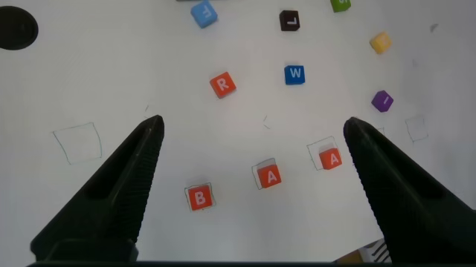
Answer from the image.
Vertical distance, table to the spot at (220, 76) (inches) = 0.7
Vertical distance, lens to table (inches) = 14.4
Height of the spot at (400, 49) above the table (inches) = 0.0
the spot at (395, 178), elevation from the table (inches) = 11.7
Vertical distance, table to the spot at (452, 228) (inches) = 12.4
